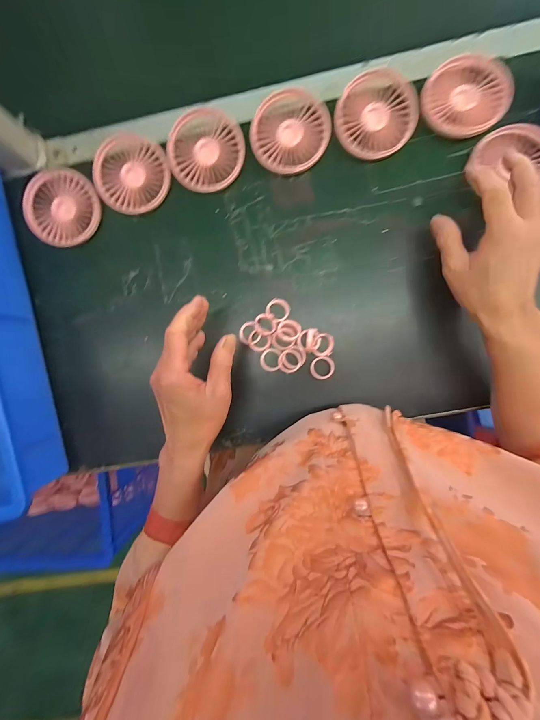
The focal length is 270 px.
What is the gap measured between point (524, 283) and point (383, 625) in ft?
0.957

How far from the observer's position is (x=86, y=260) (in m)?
0.351

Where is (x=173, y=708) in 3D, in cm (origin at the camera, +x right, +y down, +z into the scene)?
(-5.0, 17.9, 14.2)

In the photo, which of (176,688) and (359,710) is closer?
(359,710)

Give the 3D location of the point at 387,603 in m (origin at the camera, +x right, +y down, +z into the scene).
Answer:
(0.059, 0.123, 0.138)

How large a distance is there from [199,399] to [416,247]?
299 millimetres

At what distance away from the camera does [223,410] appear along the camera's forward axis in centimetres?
27.5

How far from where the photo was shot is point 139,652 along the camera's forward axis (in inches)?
6.53

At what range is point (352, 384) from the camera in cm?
35.7

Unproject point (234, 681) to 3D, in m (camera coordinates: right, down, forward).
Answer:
(-0.018, 0.158, 0.135)

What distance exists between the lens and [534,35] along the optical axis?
1.031 feet

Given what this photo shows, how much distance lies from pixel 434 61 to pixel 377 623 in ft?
1.713

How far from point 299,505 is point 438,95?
0.450m

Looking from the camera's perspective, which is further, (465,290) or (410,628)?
(465,290)

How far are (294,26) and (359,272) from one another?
77.9 cm

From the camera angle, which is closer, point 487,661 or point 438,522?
point 487,661

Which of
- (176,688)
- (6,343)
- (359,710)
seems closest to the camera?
(359,710)

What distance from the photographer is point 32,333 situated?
34.6cm

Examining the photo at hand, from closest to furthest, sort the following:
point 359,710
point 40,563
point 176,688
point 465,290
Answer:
1. point 359,710
2. point 176,688
3. point 465,290
4. point 40,563

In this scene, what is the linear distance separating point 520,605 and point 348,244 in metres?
0.327

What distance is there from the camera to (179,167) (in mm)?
333

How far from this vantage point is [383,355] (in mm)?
349

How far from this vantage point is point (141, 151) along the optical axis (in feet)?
1.100
